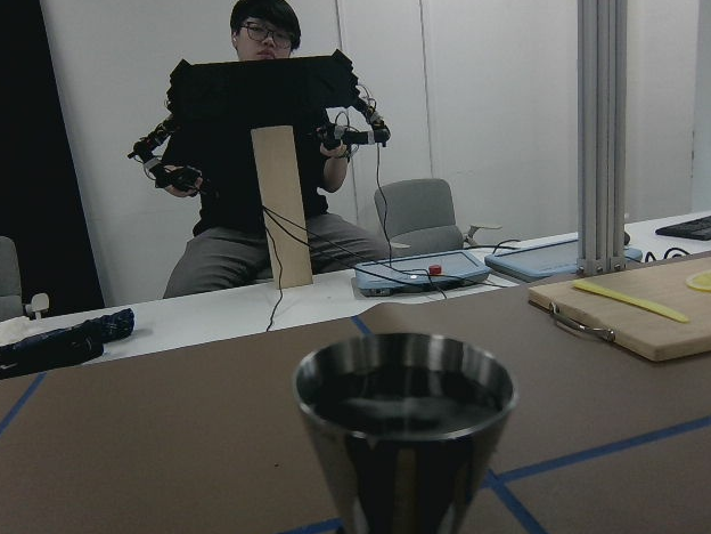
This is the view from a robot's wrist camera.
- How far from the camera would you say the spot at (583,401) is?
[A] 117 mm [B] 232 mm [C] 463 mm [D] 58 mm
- C
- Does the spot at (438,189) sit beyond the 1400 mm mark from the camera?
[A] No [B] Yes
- B
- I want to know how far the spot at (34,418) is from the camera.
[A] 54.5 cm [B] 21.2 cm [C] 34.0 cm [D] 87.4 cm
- A
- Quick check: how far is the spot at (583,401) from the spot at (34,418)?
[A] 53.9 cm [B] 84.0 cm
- A
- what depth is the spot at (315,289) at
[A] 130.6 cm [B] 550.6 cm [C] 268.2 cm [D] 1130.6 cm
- A
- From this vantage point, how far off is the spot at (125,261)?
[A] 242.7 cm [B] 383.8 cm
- A
